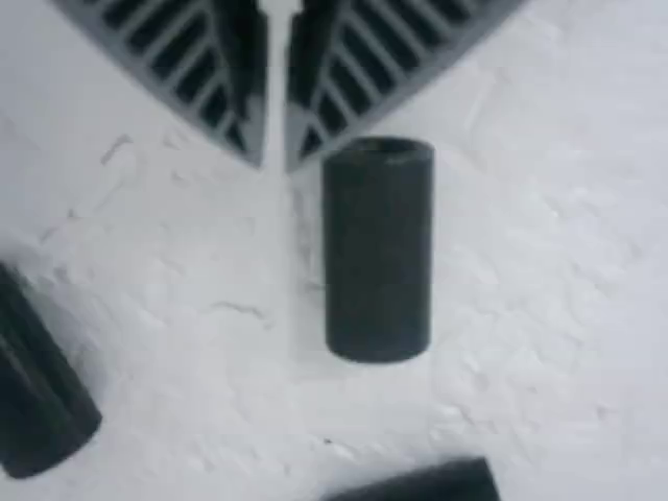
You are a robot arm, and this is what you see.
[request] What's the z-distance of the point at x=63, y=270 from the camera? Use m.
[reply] Roughly 0.210 m from the viewpoint.
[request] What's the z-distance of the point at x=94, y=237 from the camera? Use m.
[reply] Roughly 0.211 m from the viewpoint.
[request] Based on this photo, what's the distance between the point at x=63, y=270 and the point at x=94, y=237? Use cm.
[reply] Around 2.0 cm, point to point.
